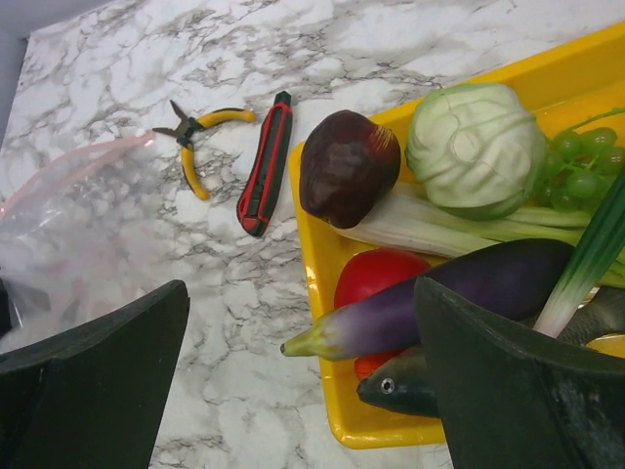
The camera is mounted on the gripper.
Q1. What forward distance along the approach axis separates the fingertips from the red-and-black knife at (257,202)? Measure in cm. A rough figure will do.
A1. 20 cm

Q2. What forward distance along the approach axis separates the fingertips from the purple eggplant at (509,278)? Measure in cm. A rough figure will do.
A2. 5 cm

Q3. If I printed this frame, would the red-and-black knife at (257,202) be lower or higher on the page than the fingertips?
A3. higher

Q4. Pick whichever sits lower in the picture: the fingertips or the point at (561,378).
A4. the point at (561,378)

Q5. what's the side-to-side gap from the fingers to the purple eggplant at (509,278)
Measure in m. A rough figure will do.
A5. 0.12 m right

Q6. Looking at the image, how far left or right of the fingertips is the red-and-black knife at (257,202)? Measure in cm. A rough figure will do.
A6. 5 cm left

